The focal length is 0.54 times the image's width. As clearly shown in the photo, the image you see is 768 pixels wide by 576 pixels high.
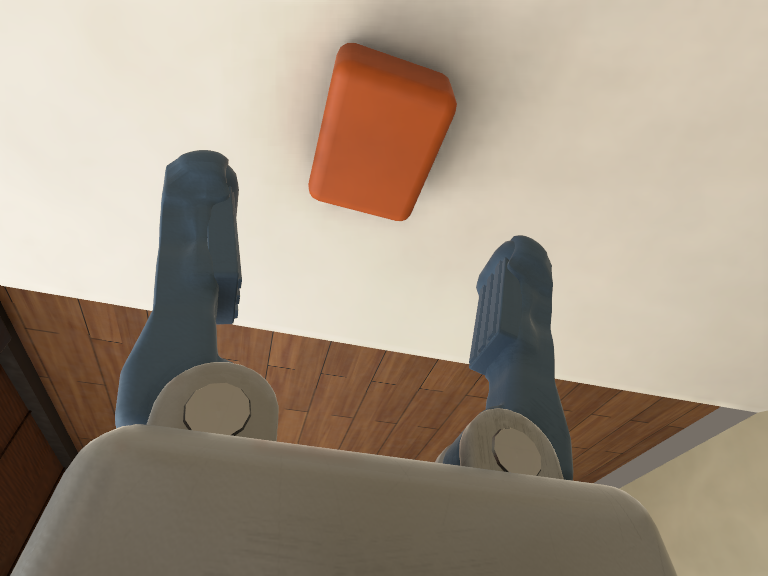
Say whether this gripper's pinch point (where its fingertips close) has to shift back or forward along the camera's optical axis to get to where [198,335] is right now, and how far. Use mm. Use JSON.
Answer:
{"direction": "back", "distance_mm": 49}

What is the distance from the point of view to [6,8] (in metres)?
0.13

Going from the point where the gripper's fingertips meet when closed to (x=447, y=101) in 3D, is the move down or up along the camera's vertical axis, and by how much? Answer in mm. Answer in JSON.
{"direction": "up", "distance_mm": 39}

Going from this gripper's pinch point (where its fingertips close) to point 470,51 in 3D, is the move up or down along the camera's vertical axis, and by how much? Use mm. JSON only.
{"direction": "up", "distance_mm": 62}

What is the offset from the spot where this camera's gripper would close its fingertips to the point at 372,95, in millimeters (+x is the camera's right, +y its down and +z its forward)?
(0, -40, 5)

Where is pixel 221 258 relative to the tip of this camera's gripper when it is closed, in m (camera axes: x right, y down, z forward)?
(-0.029, 0.012, -0.037)

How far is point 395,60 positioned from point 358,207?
0.162ft

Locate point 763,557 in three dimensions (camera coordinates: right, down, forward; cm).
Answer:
(186.8, 132.7, 208.4)

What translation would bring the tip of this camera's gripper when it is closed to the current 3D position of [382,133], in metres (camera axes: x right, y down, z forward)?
(0.003, -0.032, 0.013)

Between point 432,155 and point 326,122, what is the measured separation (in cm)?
3.6

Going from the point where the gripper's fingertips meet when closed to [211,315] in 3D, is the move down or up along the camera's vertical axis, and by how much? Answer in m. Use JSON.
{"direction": "down", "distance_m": 0.023}

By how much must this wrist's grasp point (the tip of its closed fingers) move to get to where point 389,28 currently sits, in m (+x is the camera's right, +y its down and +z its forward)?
(0.006, -0.066, 0.015)

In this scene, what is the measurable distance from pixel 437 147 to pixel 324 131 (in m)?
0.04

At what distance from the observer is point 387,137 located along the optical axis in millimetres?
136

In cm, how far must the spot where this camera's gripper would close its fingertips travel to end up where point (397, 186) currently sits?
3.3

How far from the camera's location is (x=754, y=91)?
0.15 meters

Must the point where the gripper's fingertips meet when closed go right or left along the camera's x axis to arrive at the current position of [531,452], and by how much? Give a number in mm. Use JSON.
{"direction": "right", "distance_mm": 30}

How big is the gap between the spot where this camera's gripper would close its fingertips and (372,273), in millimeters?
93

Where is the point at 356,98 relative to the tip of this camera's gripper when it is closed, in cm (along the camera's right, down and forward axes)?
(-0.4, -3.9, 0.5)

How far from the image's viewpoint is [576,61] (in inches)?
5.68
